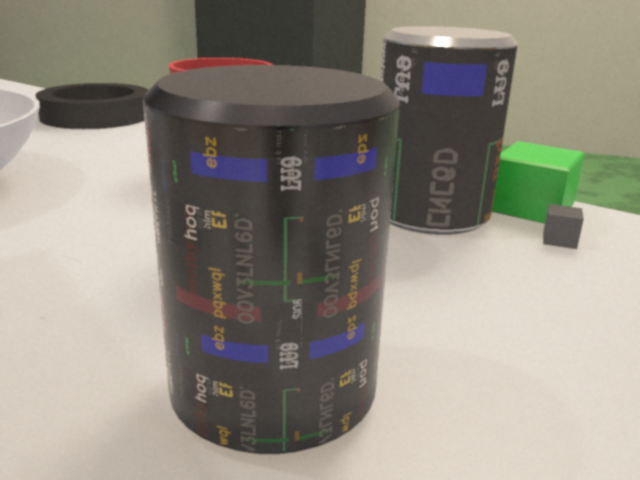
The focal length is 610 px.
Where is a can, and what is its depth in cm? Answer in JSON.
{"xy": [271, 248], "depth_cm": 15.9}
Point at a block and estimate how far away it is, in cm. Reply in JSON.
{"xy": [536, 180], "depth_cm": 37.1}
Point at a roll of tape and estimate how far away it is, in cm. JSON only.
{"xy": [91, 110], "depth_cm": 54.9}
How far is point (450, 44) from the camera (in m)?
0.312
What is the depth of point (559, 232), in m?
0.344
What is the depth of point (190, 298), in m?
0.173
